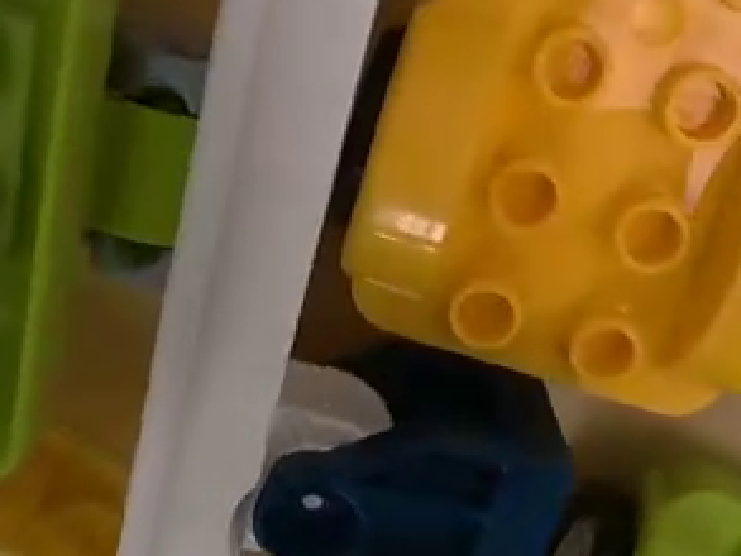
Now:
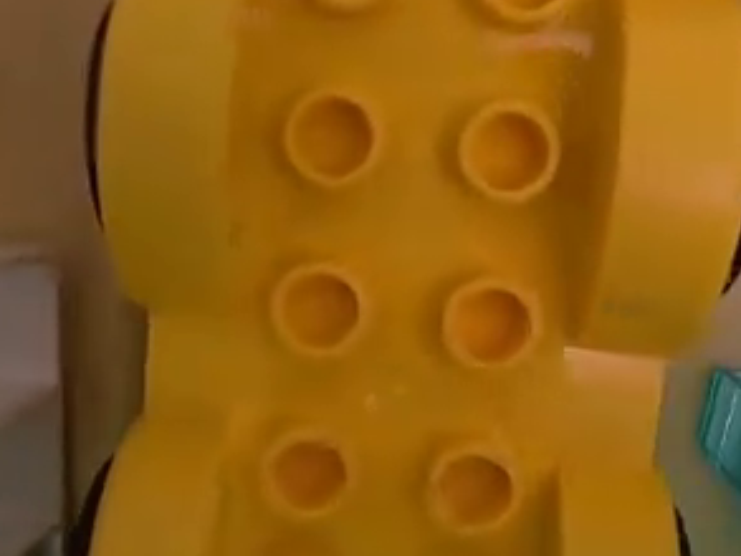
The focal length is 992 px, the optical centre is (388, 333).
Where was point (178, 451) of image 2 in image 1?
[470, 25]
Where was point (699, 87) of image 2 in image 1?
out of view
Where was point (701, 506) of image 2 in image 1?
out of view
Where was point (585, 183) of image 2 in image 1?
out of view
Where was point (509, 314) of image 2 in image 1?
out of view
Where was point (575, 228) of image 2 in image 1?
out of view
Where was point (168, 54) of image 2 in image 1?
out of view
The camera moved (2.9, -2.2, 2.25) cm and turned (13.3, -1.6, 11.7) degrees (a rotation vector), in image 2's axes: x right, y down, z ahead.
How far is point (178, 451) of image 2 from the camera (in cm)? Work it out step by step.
In image 1: (470, 25)
Lens distortion: small
Without the rotation = (470, 25) rotated by (-13.3, 1.6, -11.7) degrees = (455, 250)
Disparity in x = 455 - 178 = 277 px
Pixels from centre = 455 - 388 = 67 px
Depth = (focal length · move right - pixels from centre · move ahead) / disparity = (992 · 2.9 - 67 · 2.25) / 277 = (2876.8 - 150.75) / 277 = 2726.05 / 277 = 9.8 cm
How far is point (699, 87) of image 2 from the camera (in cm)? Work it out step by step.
In image 1: out of view, so can't triangulate
Depth ≈ 8.4 cm
